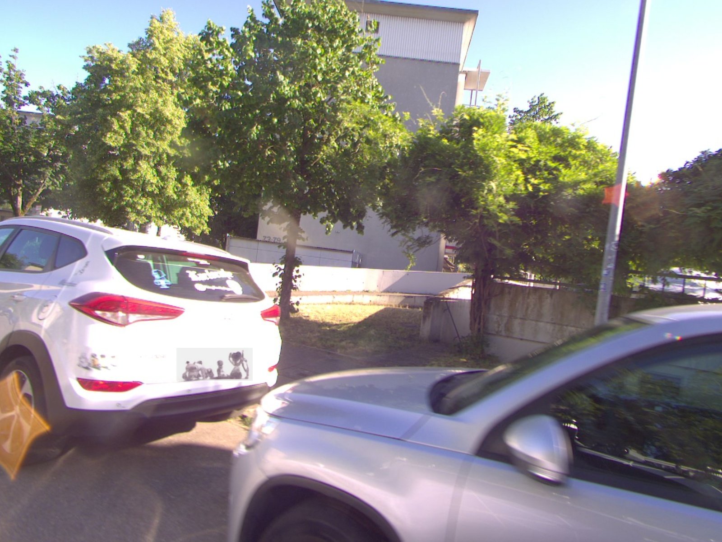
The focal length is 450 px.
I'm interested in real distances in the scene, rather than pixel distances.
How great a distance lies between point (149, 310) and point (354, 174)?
277 inches

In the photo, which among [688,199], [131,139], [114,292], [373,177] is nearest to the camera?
[114,292]

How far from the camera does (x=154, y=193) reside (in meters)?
18.3

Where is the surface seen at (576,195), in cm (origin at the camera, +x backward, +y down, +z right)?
(-715, -119, 353)

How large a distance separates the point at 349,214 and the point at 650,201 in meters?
5.61

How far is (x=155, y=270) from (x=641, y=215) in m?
7.30

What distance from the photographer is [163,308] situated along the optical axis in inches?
119

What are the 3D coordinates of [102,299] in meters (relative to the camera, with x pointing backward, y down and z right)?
(-2.96, 0.18, -1.66)

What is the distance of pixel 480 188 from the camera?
6920 millimetres

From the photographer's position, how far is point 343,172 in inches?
360

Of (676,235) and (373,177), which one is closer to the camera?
(676,235)

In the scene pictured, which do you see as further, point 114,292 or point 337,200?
point 337,200

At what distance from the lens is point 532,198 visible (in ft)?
23.8

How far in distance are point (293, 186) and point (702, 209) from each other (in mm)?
7054

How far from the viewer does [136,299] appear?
295cm

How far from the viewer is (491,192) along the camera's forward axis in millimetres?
6952

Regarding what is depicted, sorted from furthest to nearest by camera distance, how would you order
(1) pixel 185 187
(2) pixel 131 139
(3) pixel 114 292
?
(1) pixel 185 187 > (2) pixel 131 139 > (3) pixel 114 292

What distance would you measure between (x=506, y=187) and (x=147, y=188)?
15.6 metres

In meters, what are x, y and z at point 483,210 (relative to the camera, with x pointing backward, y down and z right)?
(-7.42, -0.97, 2.07)

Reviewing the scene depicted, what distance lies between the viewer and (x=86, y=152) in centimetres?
1914

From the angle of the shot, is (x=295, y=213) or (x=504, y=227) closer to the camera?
(x=504, y=227)

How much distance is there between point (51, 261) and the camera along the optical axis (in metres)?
3.32

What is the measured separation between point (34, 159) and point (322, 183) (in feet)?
81.0
